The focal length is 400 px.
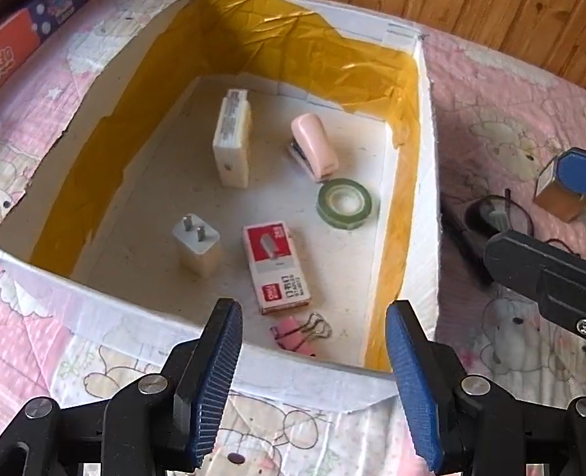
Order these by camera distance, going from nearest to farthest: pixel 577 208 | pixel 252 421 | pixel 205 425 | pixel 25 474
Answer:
pixel 25 474, pixel 205 425, pixel 252 421, pixel 577 208

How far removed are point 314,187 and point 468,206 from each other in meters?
0.155

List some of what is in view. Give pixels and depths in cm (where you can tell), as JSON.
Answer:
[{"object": "staple box", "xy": [276, 260], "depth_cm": 29.6}, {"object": "white box", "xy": [419, 193]}]

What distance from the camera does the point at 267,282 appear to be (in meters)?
0.287

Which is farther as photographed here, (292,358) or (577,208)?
(577,208)

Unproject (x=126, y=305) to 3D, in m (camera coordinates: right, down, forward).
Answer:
(-0.071, 0.030, 0.157)

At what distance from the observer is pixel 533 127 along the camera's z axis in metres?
0.451

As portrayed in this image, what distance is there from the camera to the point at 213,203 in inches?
13.19

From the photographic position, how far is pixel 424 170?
0.771 feet

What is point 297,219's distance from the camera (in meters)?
0.336

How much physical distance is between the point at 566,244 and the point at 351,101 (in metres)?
0.283

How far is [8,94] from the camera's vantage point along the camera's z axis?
38.1cm

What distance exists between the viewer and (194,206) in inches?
13.00

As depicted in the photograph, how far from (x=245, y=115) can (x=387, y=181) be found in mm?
143

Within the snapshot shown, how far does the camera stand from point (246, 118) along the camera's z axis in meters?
0.322

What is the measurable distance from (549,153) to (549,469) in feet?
1.601

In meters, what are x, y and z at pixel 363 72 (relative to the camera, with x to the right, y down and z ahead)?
(0.069, -0.164, 0.363)

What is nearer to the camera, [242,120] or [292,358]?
[292,358]
